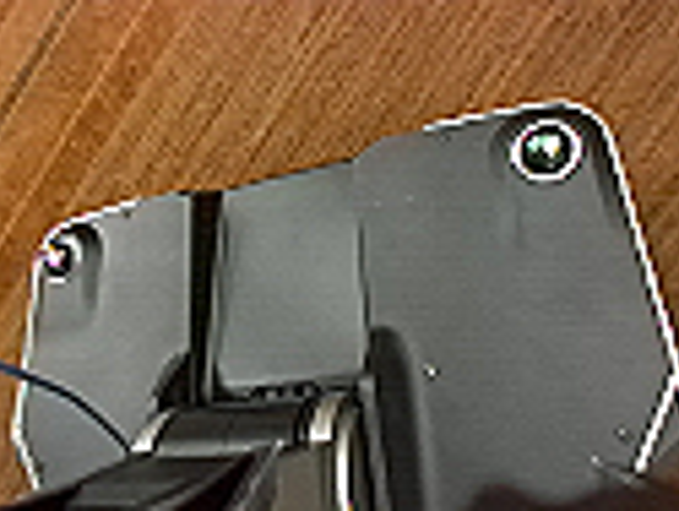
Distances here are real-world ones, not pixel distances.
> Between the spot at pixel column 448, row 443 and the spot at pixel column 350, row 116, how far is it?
Roughly 21.5 inches.
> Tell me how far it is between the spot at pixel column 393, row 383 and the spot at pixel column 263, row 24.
Roughly 27.9 inches.
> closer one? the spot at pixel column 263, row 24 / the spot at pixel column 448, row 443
The spot at pixel column 448, row 443.
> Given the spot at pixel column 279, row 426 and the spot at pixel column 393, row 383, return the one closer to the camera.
The spot at pixel column 279, row 426.
